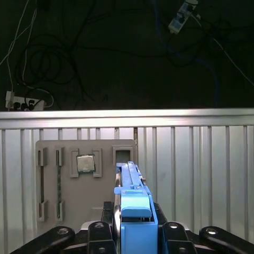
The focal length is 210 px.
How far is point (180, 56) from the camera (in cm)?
128.2
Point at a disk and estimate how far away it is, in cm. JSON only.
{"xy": [132, 177], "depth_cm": 17.1}
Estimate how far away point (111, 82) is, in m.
1.273
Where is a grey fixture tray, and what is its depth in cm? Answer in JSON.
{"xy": [83, 198], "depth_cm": 43.6}
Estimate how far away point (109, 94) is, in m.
1.273
